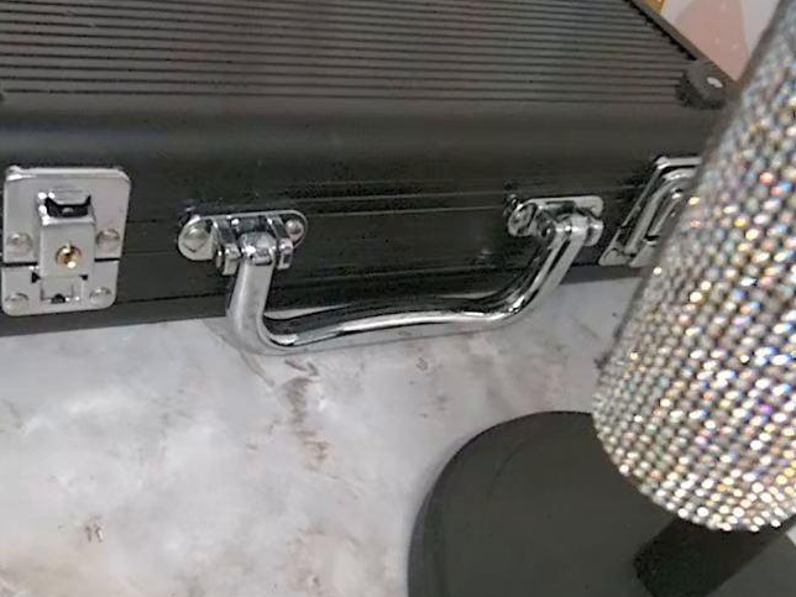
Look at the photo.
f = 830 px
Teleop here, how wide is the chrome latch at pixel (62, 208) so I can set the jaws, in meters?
roughly 0.027 m

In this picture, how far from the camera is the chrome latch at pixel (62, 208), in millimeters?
roughly 191 mm

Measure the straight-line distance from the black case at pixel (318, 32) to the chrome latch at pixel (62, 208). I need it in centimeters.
roughly 9.8 cm

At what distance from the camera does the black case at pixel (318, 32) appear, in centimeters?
roughly 24.3 cm

